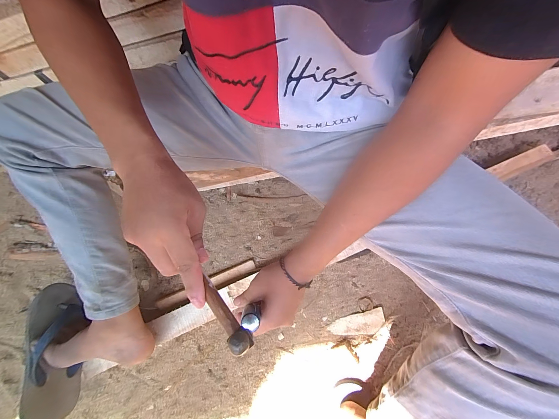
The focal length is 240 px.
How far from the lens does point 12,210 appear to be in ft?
2.017

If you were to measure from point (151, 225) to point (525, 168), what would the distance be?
79.1 centimetres

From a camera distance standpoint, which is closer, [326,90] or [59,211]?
[326,90]

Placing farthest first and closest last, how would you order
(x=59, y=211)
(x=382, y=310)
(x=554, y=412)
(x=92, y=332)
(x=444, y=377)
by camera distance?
1. (x=382, y=310)
2. (x=92, y=332)
3. (x=59, y=211)
4. (x=444, y=377)
5. (x=554, y=412)

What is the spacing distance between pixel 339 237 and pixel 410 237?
0.077 m

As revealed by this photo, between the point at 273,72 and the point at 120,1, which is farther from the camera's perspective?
the point at 120,1

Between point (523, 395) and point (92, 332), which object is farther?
point (92, 332)

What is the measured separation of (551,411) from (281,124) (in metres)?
0.372

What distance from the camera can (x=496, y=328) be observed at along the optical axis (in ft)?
0.731

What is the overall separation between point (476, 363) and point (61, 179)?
592mm

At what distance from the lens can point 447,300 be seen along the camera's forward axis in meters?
0.256

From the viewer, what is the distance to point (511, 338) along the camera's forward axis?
0.708 feet

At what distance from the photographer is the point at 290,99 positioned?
260mm

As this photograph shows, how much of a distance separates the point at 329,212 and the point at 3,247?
803 millimetres

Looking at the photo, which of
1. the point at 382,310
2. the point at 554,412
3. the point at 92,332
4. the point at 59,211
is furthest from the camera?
the point at 382,310

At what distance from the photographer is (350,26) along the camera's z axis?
17.5 centimetres

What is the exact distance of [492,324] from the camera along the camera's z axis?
22.5cm

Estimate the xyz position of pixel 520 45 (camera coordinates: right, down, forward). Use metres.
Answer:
(0.144, -0.098, 0.145)

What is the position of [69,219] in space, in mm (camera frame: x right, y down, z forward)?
(-333, 17, 382)

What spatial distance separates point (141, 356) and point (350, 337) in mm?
416

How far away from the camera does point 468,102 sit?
0.181 metres

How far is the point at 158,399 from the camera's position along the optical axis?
50.8 cm

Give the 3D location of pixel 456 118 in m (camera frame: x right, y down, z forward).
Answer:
(0.141, -0.072, 0.192)
